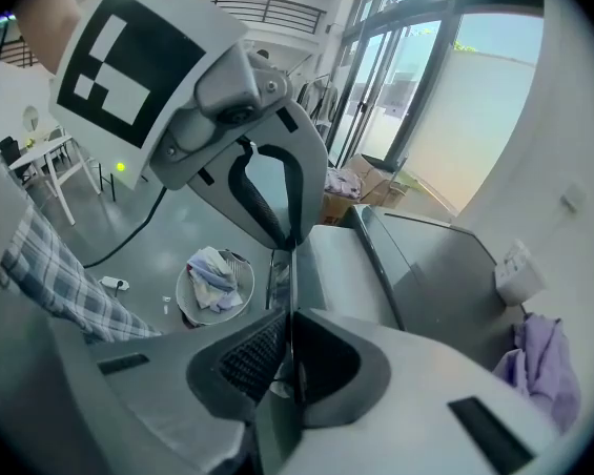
- please estimate depth for the round laundry basket seen at (211, 281)
Measure in millimeters. Return JSON.
- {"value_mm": 783}
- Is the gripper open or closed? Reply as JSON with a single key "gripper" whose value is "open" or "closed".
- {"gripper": "closed"}
- does pixel (331, 131) exceed 6000 mm in distance from the camera
Return JSON.
- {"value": false}
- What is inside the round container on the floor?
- crumpled cloth or clothes
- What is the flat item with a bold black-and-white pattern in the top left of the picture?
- a square fiducial marker
